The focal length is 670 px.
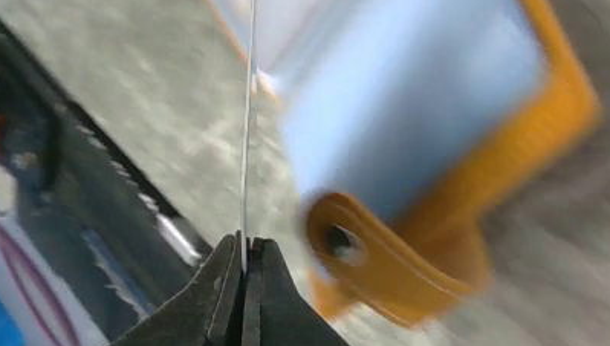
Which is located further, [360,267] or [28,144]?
[28,144]

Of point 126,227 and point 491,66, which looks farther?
point 126,227

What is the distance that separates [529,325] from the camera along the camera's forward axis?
0.620 feet

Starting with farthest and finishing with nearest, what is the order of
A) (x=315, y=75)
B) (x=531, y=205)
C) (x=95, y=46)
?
(x=95, y=46) > (x=315, y=75) > (x=531, y=205)

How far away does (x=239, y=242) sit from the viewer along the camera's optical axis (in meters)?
0.14

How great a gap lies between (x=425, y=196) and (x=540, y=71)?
1.72 inches

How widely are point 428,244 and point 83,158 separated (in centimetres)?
24.9

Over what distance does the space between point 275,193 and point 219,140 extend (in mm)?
37

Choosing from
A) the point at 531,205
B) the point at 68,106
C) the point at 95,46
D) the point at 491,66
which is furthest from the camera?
the point at 68,106

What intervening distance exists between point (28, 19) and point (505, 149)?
31.9cm

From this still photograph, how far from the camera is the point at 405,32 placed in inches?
6.88

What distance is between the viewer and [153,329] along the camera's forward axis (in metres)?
0.09

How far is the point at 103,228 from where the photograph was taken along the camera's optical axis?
37.0 centimetres

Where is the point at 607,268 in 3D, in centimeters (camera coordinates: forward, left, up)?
(16.9, -7.5, -2.4)

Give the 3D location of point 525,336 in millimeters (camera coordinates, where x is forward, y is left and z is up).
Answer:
(191, -62, -46)

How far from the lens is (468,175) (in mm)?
165

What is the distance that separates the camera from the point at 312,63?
206 millimetres

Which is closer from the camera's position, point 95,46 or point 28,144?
point 95,46

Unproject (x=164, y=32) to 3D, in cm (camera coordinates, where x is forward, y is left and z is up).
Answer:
(28.4, 6.1, 6.0)

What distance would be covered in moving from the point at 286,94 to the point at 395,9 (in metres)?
0.05

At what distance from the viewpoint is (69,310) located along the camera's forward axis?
429 millimetres

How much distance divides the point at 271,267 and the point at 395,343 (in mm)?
122

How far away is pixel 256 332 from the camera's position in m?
0.09
